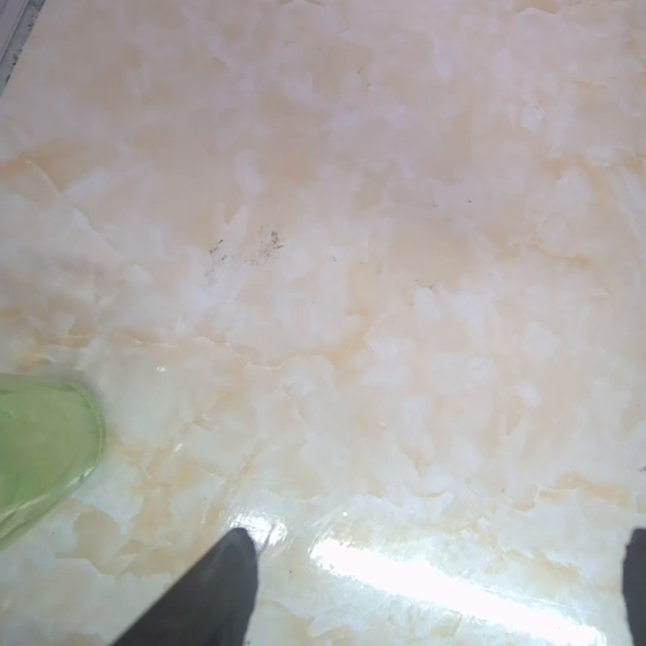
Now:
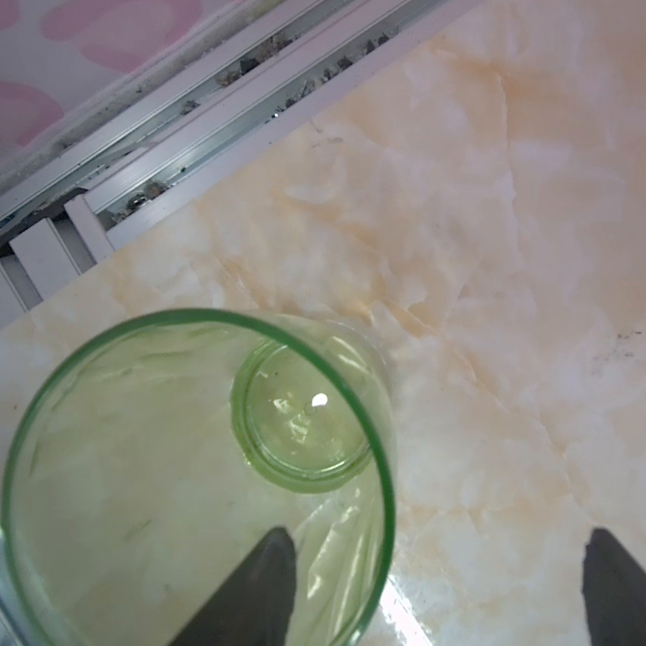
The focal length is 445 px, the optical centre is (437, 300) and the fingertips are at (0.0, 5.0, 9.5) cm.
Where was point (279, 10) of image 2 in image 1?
out of view
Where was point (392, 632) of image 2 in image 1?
[198, 533]
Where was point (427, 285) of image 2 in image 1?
[70, 311]
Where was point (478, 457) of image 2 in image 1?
[176, 386]
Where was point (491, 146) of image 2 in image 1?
[53, 202]
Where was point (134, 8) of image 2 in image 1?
out of view
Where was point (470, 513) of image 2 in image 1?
[195, 422]
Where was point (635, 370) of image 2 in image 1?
[234, 263]
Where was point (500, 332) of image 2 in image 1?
[136, 303]
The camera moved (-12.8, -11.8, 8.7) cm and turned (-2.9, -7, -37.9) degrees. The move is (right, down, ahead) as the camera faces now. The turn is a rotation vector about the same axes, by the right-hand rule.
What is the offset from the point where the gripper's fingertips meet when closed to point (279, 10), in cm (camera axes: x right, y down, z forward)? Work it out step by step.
Same point in image 1: out of view, so can't triangulate
Depth by eye: about 21.8 cm
Right of the camera: about -7.7 cm
Down from the camera: about -13.3 cm
From the fingertips = (right, down, depth) - fingertips = (-7.7, -13.3, 21.8) - (0.0, 5.0, 9.5) = (-7.7, -18.3, 12.3) cm
Would closing now pinch that exact spot? no
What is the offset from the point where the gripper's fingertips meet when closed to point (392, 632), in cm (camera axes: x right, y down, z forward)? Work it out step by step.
Same point in image 1: (198, 533)
Lens distortion: small
Corrected for the turn = (198, 533) rotated by (2.9, 7, 37.9) degrees = (188, 330)
Parallax in y = 330 - 632 = -302 px
Pixels from centre = 330 - 300 = 30 px
Depth = (focal length * move down - pixels from centre * move ahead) / parallax = (445 * (-11.8) - 30 * 8.7) / (-302) = (-5251 - 261) / (-302) = -5512 / (-302) = 18.3 cm
Right of the camera: about -1.8 cm
Down from the camera: about 12.8 cm
From the fingertips = (right, down, depth) - fingertips = (-1.8, 12.8, 18.3) - (0.0, 5.0, 9.5) = (-1.8, 7.8, 8.8) cm
Would closing now pinch that exact spot? no
